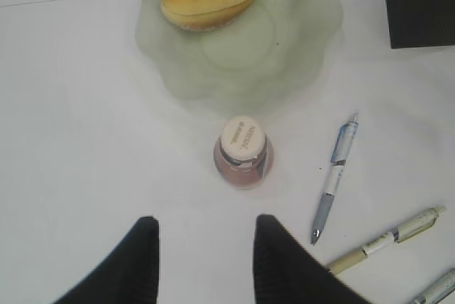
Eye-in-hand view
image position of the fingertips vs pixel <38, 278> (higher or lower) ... higher
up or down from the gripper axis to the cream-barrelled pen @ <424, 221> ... down
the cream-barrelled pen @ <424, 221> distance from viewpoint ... 40.2 cm
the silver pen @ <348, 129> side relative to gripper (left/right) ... right
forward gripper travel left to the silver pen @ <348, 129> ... 30.2 cm
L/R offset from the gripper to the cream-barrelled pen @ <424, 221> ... right 22.4 cm
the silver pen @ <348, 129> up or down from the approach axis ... down
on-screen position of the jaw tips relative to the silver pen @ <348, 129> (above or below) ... below
